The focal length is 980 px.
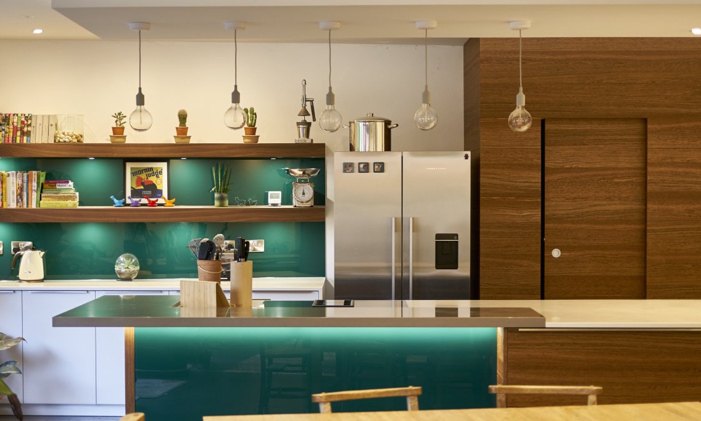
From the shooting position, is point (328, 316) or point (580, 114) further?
point (580, 114)

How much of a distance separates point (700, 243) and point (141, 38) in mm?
4110

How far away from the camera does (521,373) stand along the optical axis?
5031 mm

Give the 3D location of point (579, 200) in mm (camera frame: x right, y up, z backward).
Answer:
(1615, 71, -7033)

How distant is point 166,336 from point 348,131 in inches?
122

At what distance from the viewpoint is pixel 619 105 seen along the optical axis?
6960mm

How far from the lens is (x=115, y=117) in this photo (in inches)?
300

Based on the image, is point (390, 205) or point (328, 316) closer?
point (328, 316)

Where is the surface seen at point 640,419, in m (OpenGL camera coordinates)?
(0.99, -0.71, -3.38)

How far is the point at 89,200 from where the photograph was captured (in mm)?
7855

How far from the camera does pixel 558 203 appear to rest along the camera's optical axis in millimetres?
7015

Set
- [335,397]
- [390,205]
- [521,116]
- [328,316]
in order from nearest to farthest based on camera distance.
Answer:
1. [335,397]
2. [328,316]
3. [521,116]
4. [390,205]

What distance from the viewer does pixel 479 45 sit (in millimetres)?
6962

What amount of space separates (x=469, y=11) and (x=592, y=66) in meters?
1.58

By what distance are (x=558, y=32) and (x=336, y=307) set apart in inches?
98.0

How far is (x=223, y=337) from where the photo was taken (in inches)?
199

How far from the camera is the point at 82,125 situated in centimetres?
777

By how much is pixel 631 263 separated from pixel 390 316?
9.41 feet

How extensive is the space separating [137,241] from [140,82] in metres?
1.27

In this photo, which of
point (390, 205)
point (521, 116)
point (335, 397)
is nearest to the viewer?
point (335, 397)

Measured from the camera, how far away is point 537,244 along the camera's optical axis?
6.99m

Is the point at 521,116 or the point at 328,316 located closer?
the point at 328,316

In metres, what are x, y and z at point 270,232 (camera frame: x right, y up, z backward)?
(-0.64, -0.18, -7.88)
